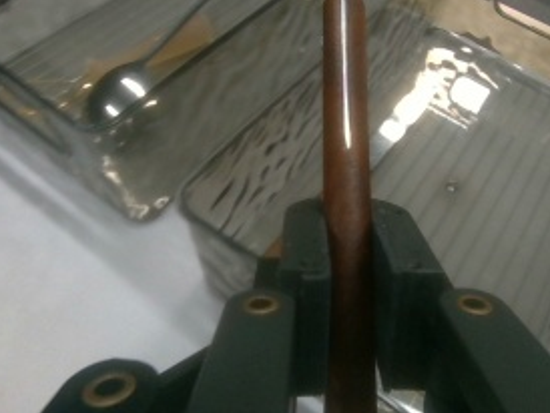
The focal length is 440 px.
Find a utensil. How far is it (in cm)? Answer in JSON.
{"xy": [348, 213], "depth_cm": 9.5}
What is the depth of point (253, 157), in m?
0.180
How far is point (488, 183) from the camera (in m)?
0.256
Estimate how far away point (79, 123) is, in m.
0.157
